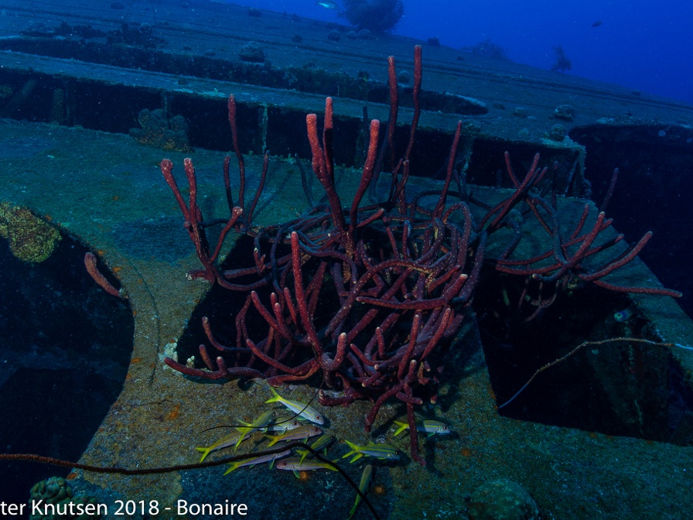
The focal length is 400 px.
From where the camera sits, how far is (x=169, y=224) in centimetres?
323

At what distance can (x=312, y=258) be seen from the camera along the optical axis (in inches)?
116

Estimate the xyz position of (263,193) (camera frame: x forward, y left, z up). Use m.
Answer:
(3.93, 0.83, 0.66)

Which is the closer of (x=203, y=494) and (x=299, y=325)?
(x=203, y=494)

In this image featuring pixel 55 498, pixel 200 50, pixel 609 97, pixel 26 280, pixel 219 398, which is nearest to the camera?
pixel 55 498

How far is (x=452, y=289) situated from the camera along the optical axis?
6.38 ft

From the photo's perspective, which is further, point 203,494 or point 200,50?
point 200,50

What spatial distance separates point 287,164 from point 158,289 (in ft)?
8.22

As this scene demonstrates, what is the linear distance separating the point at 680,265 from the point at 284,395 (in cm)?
839

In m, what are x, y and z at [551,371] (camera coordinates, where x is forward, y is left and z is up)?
(3.59, -1.84, -1.00)

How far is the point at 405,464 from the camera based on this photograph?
1.76 metres

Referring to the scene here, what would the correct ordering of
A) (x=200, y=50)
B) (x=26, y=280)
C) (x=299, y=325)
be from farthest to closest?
(x=200, y=50) > (x=26, y=280) > (x=299, y=325)

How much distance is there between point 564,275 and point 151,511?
114 inches

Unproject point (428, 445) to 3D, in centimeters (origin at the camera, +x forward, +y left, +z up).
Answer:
(186, -38, -87)

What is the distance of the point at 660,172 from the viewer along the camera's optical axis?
7.04 m

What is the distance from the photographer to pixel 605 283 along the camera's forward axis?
2823 millimetres

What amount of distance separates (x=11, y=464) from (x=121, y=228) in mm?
2403

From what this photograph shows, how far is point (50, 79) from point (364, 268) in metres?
4.68

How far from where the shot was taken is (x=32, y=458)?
3.96 ft

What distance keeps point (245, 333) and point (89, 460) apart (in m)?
0.96

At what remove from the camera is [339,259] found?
8.59 feet

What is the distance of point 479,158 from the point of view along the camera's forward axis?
4.68m

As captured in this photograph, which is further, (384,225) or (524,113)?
(524,113)
